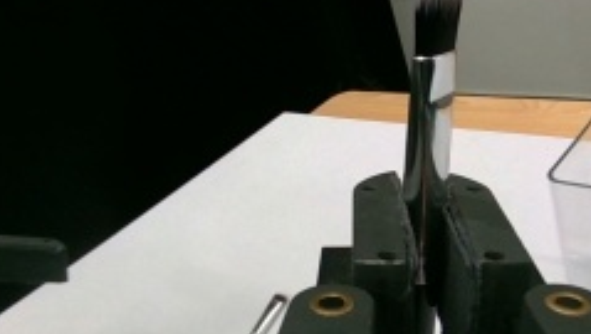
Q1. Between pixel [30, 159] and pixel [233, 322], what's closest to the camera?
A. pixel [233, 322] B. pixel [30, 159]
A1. A. pixel [233, 322]

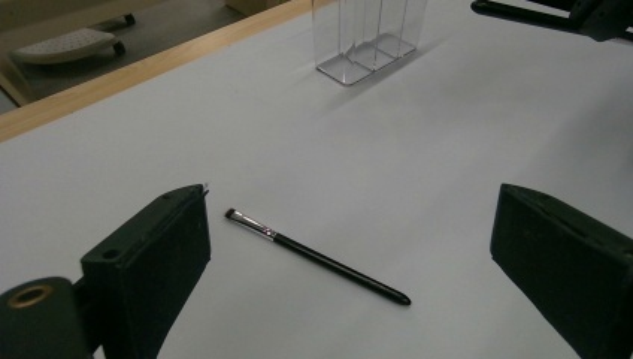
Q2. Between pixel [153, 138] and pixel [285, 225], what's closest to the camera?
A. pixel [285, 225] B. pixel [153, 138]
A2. A. pixel [285, 225]

